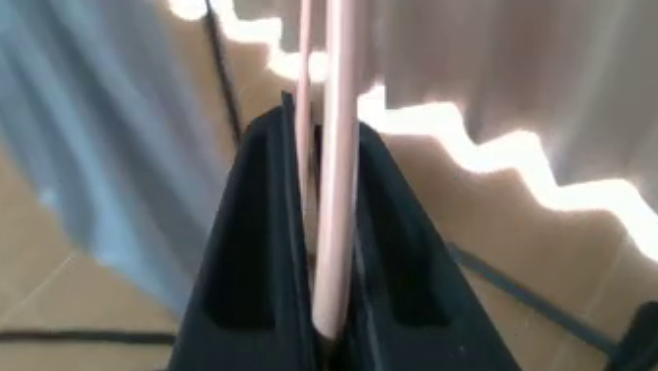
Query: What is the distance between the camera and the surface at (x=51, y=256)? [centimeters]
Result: 125.6
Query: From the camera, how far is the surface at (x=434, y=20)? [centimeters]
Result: 108.2
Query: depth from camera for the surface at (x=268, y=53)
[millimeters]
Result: 1429
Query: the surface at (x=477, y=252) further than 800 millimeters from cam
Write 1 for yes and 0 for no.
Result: 1
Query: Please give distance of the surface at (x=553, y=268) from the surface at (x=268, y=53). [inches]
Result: 28.9
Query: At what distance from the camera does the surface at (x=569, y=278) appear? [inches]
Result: 44.6
